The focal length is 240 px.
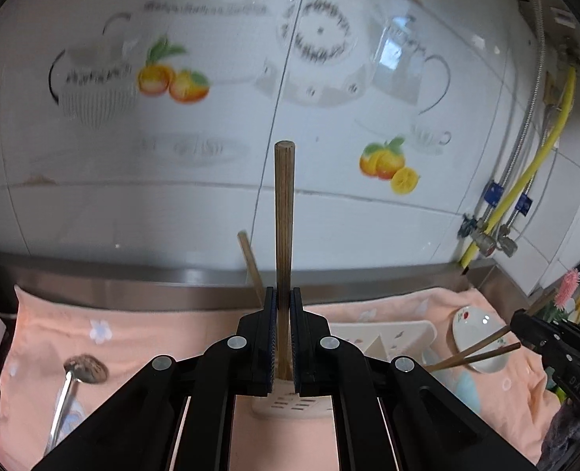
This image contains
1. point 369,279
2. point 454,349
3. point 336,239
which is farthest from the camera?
point 454,349

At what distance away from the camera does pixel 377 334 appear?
9.37 inches

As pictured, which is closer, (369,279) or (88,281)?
(88,281)

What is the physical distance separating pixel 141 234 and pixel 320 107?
0.226m

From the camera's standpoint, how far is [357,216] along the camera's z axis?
0.952 ft

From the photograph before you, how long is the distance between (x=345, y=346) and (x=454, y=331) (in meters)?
0.469

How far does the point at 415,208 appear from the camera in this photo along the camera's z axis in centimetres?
30.8

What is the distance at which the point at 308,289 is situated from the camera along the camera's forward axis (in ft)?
1.013

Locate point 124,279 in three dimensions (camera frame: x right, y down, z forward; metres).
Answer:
(-0.190, 0.051, 0.230)

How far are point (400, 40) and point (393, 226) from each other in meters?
0.240

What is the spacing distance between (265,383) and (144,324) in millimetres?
274

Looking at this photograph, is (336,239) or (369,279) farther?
(369,279)

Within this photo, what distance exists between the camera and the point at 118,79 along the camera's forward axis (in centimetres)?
13.5

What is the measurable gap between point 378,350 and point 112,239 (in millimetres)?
323

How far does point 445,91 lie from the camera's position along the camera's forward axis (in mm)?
210

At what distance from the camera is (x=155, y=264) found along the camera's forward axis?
0.257 m

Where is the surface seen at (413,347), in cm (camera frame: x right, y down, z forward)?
(15.5, 14.0, 25.3)

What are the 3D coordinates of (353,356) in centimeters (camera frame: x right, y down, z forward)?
(2.1, 4.0, 7.1)

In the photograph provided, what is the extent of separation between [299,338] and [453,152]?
1.073 feet

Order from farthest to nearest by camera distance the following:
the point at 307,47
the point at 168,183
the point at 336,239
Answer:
the point at 336,239 → the point at 168,183 → the point at 307,47

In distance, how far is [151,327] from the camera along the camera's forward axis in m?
0.260

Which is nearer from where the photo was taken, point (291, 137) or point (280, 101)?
point (280, 101)

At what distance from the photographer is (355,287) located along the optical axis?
0.334 m
